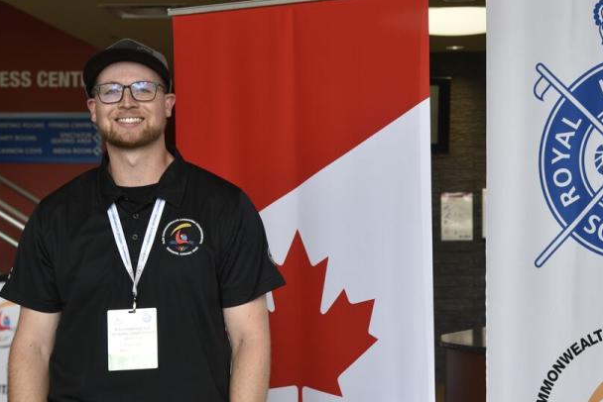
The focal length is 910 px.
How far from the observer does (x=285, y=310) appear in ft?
9.12

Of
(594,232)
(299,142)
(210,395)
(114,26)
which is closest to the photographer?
(210,395)

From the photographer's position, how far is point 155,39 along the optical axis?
26.2 feet

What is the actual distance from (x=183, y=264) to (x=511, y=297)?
3.25ft

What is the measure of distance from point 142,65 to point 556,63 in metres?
1.11

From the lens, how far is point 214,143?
2.94m

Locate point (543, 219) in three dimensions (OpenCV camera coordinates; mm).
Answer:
(650, 49, 2417)

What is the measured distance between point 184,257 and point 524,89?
1083 millimetres

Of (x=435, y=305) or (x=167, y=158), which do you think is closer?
(x=167, y=158)

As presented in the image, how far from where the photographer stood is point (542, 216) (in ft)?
7.93

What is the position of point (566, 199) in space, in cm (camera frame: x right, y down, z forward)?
(70, 0, 239)

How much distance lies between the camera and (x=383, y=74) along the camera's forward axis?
8.75 feet

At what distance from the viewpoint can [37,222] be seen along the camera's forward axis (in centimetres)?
203

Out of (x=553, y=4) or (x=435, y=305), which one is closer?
(x=553, y=4)

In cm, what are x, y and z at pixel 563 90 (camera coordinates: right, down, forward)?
(70, -29, 240)

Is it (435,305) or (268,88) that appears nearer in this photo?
(268,88)

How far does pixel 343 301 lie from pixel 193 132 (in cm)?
75

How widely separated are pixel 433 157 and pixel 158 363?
6437mm

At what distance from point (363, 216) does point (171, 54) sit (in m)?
6.60

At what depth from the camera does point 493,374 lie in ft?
8.14

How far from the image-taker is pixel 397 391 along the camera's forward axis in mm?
2615

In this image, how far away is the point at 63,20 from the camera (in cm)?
719

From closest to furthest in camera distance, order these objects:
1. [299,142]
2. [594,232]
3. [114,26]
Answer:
[594,232], [299,142], [114,26]
